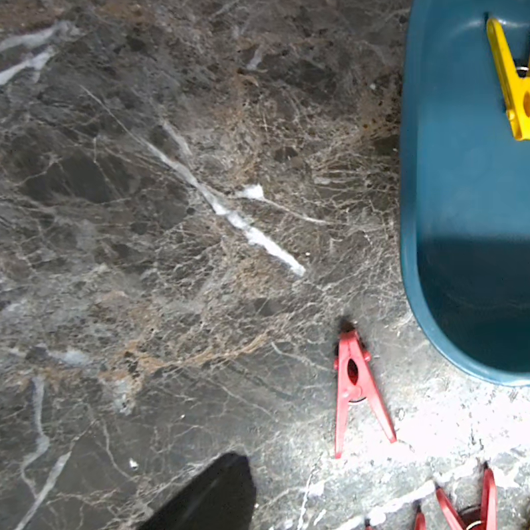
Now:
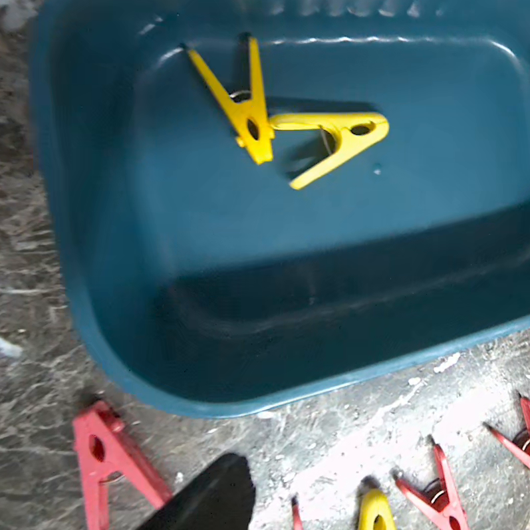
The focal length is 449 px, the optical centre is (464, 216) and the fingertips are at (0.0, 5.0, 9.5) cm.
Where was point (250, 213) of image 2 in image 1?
[497, 187]
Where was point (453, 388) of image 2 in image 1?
out of view
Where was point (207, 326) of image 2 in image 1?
[448, 289]
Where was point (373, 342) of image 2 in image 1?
out of view
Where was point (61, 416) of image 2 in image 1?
[323, 335]
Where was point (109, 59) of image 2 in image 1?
[434, 21]
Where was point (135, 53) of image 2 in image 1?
[439, 19]
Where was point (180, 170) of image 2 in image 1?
[451, 133]
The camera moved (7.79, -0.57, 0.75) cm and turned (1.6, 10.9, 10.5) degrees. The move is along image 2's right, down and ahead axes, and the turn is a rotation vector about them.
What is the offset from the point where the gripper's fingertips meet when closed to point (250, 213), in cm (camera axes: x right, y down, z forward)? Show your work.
Same point in image 1: (497, 187)
Lens distortion: small
With the camera's turn undone = (497, 187) rotated by (-1.6, -10.9, -10.5) degrees = (407, 202)
Disparity in x = 407 - 250 = 157 px
Pixels from centre = 407 - 464 = -57 px
Depth = (focal length × move right - pixels from centre × move ahead) / disparity = (449 × 7.79 - (-57) × 0.75) / 157 = (3497.71 - (-42.75)) / 157 = 3540.46 / 157 = 22.6 cm
Right of the camera = (x - centre x) × depth / focal length = (250 - 464) × 22.6 / 449 = -10.8 cm
Down from the camera = (y - centre y) × depth / focal length = (213 - 216) × 22.6 / 449 = -0.2 cm
From the fingertips = (right, down, depth) - fingertips = (-10.8, -0.2, 22.6) - (0.0, 5.0, 9.5) = (-10.8, -5.2, 13.1) cm
Would the fingertips close on that exact spot? no
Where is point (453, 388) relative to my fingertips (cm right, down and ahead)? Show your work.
Same point in image 1: out of view, so can't triangulate
Depth ≈ 27.0 cm
Right of the camera ≈ -0.6 cm
Down from the camera ≈ 9.7 cm
From the fingertips = (right, down, depth) - fingertips = (-0.6, 9.7, 27.0) - (0.0, 5.0, 9.5) = (-0.6, 4.7, 17.5) cm
Would the fingertips close on that exact spot? no
